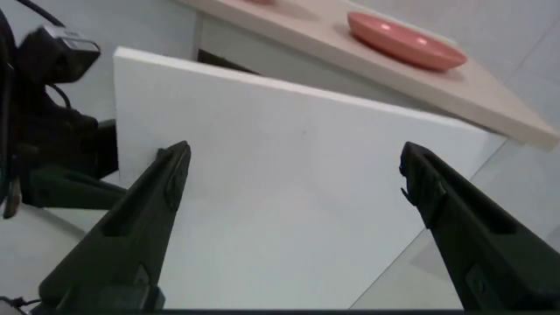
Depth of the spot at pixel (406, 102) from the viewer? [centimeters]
Roughly 31.3 cm.

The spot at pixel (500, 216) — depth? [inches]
Maybe 3.1 in.

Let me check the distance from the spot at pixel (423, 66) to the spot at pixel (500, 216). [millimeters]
Roughly 323 mm.

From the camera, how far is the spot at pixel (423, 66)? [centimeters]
Maybe 35.2 cm.

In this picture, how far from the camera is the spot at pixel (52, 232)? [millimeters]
It's 851 mm away.

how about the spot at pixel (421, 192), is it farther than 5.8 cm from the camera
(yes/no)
Yes

